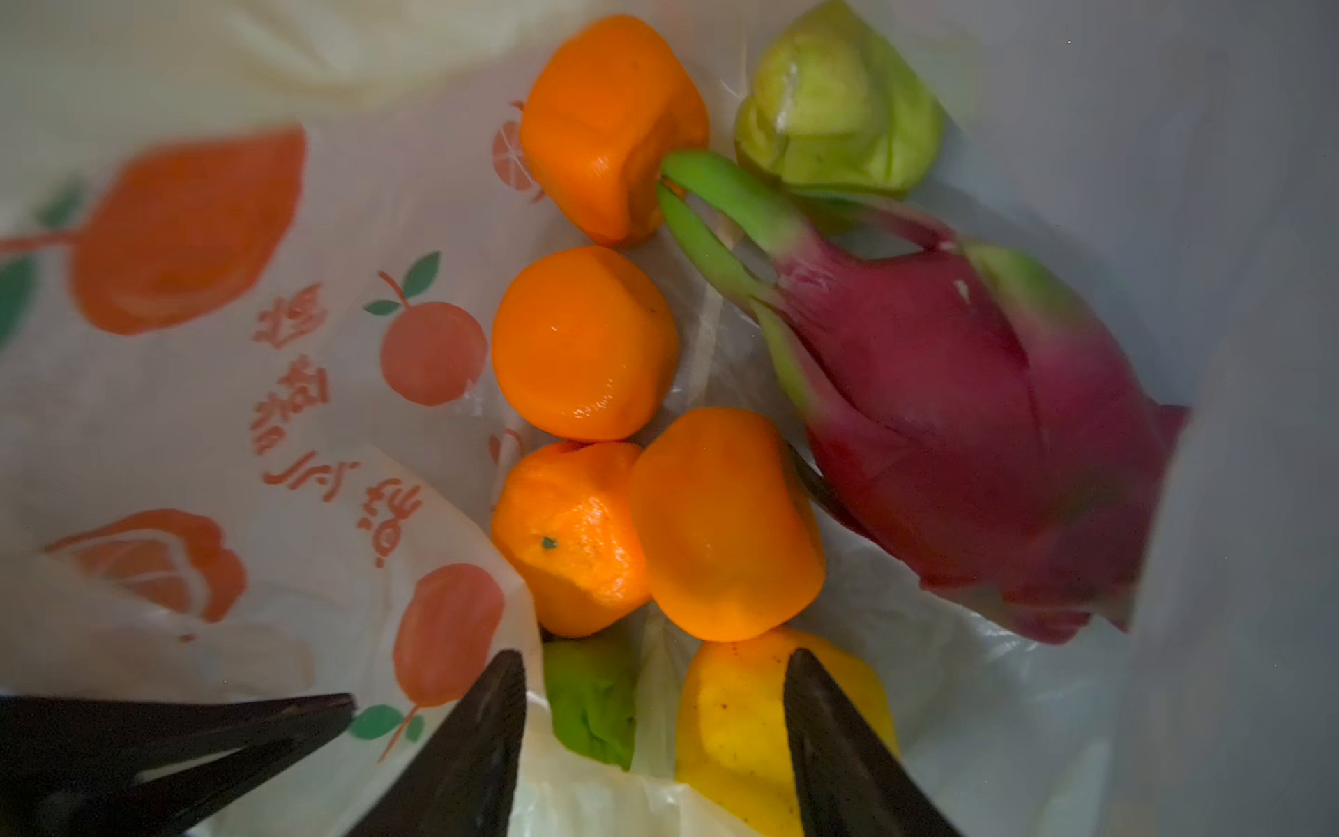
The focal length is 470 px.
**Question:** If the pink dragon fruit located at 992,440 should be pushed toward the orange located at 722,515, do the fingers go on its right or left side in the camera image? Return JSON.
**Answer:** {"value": "right"}

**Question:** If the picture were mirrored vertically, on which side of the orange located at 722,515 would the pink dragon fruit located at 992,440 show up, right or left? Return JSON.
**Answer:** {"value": "right"}

